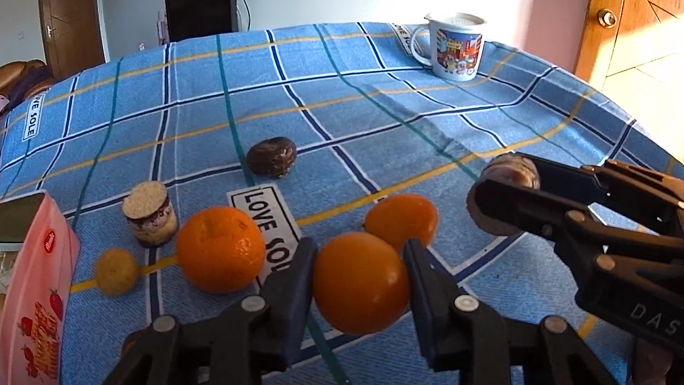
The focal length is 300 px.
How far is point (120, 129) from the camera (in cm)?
26.9
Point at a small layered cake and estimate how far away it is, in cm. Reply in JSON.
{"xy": [149, 212], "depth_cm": 14.5}
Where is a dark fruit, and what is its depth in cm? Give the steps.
Pixel: (270, 158)
Endpoints: (246, 157), (296, 157)
Size in pixels = 296 - 246 = 50 px
True size: about 3.7 cm
Depth = focal length * true size / size in pixels = 300 * 3.7 / 50 = 22.2 cm
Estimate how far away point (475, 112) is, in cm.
34.2
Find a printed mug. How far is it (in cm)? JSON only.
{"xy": [455, 35], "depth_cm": 39.4}
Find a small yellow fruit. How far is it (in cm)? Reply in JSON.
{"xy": [116, 272], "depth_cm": 11.8}
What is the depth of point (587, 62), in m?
0.78
